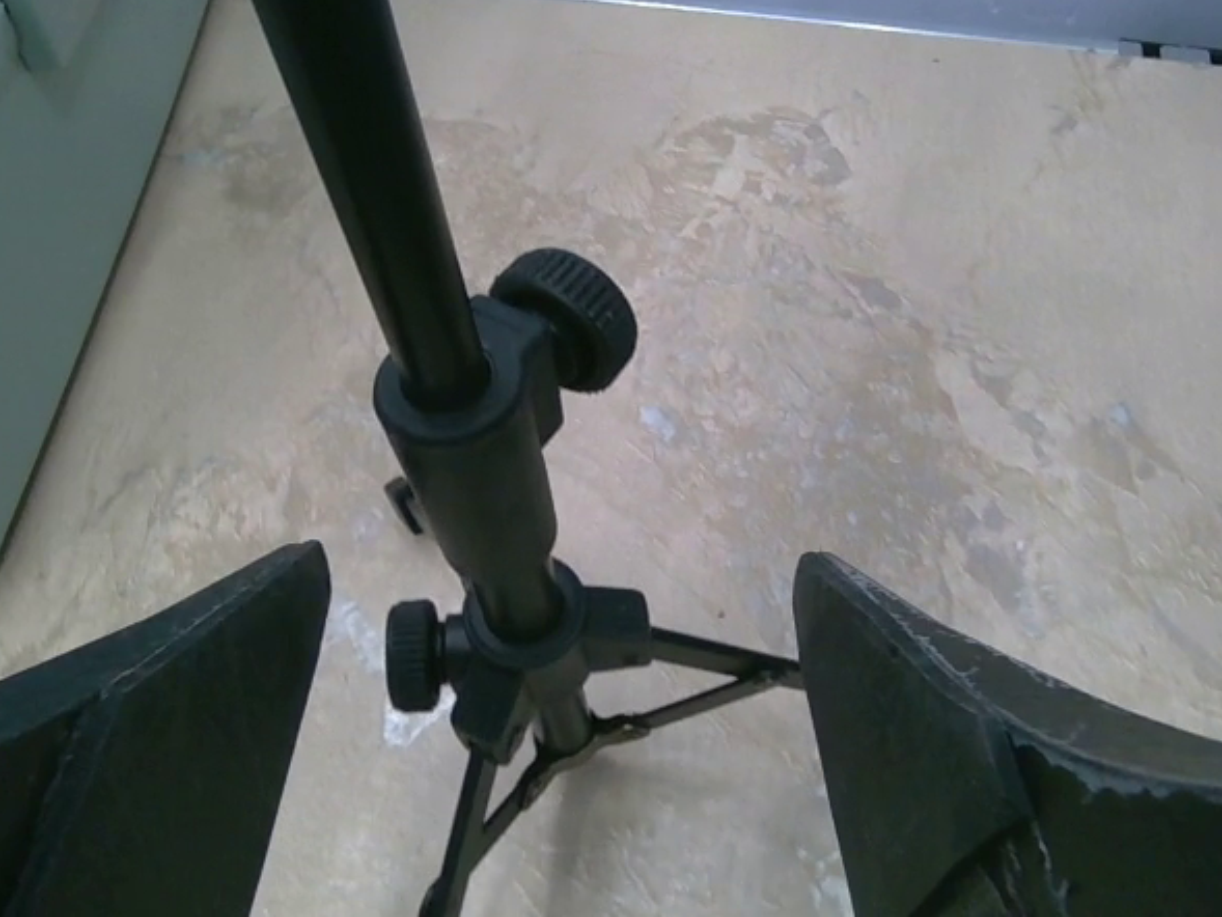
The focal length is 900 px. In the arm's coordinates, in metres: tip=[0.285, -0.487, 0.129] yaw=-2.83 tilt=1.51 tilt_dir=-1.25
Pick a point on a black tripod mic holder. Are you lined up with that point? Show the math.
Black tripod mic holder: pixel (484, 362)
Spot straight below the gripper: (558, 570)
Offset right in the image ≈ -0.001 m
Offset up in the image ≈ -0.002 m
Image right, in the arm's axes = (cos(yaw), sin(yaw)) = (cos(-2.83), sin(-2.83)) = (-0.952, -0.307)
Image up, in the arm's axes = (-sin(yaw), cos(yaw)) = (0.307, -0.952)
Move = offset right × image right + offset up × image up = -0.001 × (-0.952, -0.307) + (-0.002) × (0.307, -0.952) = (0.000, 0.002) m
New position = tip + move = (0.285, -0.487) + (0.000, 0.002) = (0.285, -0.485) m
Distance to move = √(0.000² + 0.002²) = 0.002 m
Lined up (within 0.02 m)? 0.002 < 0.02, so yes
